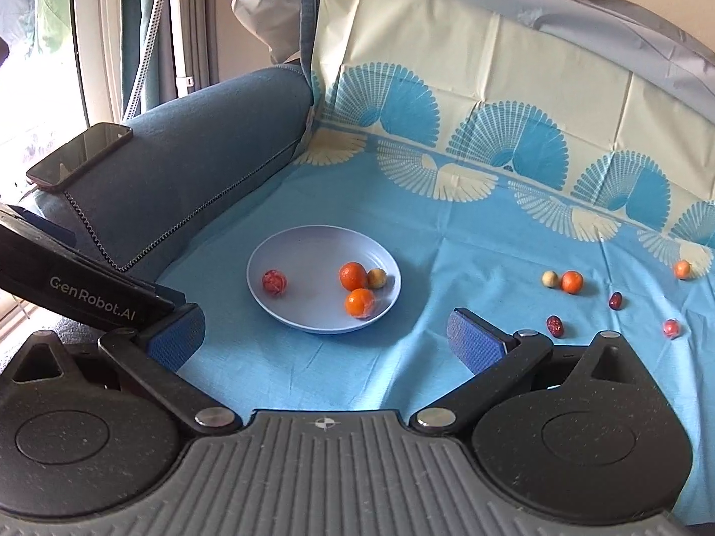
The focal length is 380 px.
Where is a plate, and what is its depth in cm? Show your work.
Location: (311, 254)
Opposite edges: (247, 279), (400, 279)
Size in pixels = 400 - 247 = 153 px
Real size ≈ 19.4 cm
Distance = focal length × real size / size in pixels = 380 × 19.4 / 153 = 48.2 cm
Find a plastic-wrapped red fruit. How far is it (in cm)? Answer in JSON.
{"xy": [275, 282], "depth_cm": 44.8}
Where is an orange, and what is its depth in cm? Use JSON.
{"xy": [350, 275], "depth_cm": 45.9}
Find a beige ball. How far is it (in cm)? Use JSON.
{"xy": [548, 279], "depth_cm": 48.4}
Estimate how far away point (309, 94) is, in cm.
79.9
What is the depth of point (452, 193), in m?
0.69
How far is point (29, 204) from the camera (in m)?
0.33
